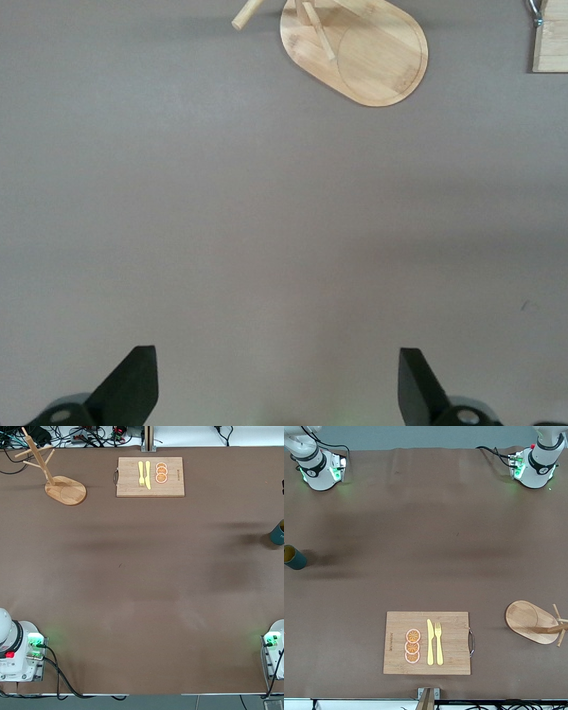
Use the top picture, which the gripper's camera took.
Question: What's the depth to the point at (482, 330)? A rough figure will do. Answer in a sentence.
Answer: The point at (482, 330) sits 657 millimeters from the camera.

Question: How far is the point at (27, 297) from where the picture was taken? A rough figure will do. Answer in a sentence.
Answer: The camera is separated from the point at (27, 297) by 711 millimeters.

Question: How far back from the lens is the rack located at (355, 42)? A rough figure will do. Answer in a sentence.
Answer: The picture puts the rack located at (355, 42) at a depth of 577 millimeters.

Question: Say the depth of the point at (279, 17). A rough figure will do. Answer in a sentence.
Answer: Looking through the camera, the point at (279, 17) is about 589 millimeters away.

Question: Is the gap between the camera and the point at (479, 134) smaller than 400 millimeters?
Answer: No.

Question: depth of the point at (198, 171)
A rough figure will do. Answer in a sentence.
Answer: The distance from the camera to the point at (198, 171) is 644 millimeters.

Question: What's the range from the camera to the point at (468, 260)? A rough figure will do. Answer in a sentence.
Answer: Relative to the camera, the point at (468, 260) sits at a depth of 636 millimeters.

